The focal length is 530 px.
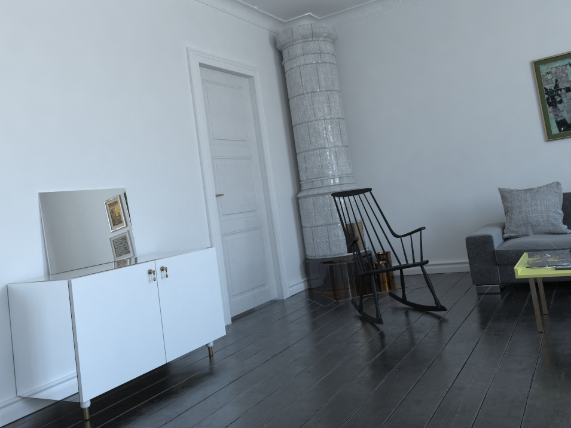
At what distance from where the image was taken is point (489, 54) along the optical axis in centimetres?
530

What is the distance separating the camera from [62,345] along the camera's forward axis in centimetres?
281

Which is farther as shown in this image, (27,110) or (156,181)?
(156,181)

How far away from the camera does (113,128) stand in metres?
3.79

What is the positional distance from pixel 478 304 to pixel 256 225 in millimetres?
2235

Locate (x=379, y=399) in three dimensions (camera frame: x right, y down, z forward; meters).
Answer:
(0.44, 0.86, 2.57)

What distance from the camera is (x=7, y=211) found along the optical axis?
3.06m

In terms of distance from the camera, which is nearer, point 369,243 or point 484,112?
point 484,112

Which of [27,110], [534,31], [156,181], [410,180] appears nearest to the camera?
[27,110]

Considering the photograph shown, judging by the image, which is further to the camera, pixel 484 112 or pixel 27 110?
pixel 484 112

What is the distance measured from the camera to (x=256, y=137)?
5534 mm

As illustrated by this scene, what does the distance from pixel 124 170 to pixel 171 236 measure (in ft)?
2.22

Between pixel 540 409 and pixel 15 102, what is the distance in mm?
3180

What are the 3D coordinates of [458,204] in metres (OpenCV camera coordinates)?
(1.84, -0.11, 5.61)

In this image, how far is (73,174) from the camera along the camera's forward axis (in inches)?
137

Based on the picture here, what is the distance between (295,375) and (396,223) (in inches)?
127

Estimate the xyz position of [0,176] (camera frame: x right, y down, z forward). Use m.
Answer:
(-1.65, -0.22, 3.04)

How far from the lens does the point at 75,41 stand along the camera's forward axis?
140 inches

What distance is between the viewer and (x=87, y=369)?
279cm

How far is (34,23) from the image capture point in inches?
130

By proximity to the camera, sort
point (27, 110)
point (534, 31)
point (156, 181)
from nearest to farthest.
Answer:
point (27, 110), point (156, 181), point (534, 31)

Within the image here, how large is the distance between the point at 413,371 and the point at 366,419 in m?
0.60

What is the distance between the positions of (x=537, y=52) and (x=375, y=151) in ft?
6.39
